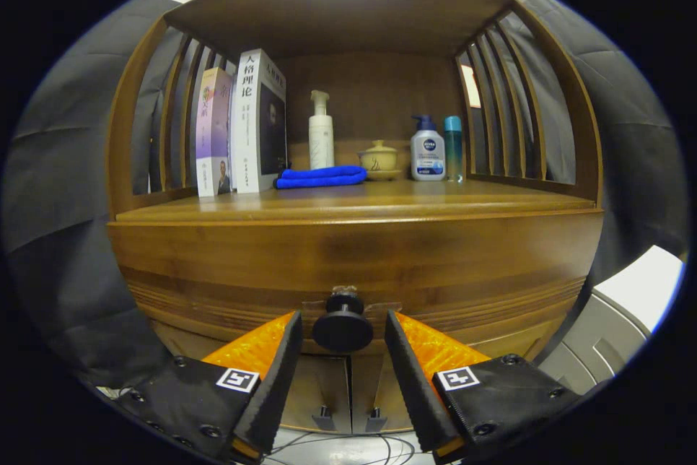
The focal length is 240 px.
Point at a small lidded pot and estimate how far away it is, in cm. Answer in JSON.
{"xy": [378, 159], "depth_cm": 39.3}
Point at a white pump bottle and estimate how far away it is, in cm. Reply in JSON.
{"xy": [320, 133], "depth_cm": 37.7}
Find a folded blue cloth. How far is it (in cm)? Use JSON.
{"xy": [322, 177], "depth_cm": 34.2}
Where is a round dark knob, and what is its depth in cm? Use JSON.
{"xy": [342, 326], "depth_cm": 13.1}
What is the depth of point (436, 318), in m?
0.18
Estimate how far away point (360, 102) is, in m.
0.46
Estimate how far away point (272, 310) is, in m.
0.18
